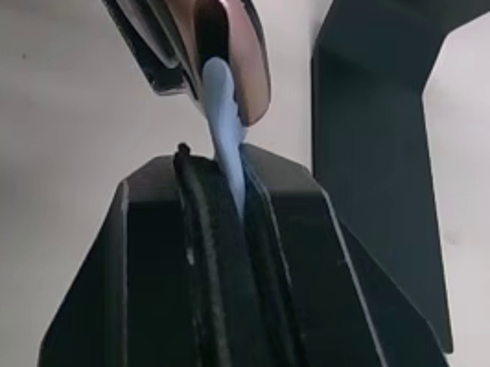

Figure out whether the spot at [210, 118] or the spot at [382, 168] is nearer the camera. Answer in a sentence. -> That's the spot at [210, 118].
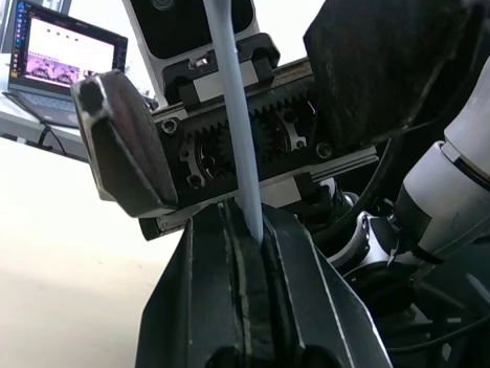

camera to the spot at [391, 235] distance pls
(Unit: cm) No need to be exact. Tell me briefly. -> 31 cm.
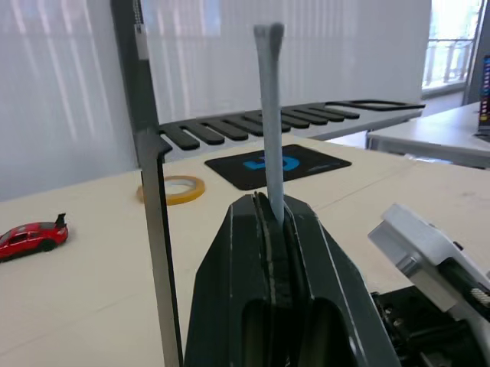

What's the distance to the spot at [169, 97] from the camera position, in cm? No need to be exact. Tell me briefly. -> Close to 80 cm.
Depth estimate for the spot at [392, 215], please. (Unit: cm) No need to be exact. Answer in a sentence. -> Its depth is about 16 cm.
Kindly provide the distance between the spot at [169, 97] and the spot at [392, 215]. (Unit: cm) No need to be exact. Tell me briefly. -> Looks like 73 cm.
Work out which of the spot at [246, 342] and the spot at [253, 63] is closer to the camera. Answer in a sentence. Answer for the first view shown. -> The closer one is the spot at [246, 342].
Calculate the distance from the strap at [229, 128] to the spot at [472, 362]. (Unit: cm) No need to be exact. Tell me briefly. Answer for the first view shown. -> Around 19 cm.
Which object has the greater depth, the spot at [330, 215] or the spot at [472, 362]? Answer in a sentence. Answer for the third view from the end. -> It's the spot at [472, 362].
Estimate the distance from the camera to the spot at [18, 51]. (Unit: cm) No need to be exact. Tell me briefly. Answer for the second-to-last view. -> 91 cm from the camera.
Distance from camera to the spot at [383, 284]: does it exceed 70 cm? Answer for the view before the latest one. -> no
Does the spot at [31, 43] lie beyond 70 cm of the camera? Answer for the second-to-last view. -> yes
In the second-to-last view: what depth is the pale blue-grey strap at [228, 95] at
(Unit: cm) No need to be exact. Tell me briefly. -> Looks like 7 cm.
